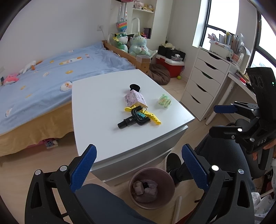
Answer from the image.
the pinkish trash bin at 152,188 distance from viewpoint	52 centimeters
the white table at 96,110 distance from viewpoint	29 centimeters
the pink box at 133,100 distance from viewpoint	31 centimeters
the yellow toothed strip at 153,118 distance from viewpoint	28 centimeters
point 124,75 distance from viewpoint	46 centimeters
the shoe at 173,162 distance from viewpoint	64 centimeters
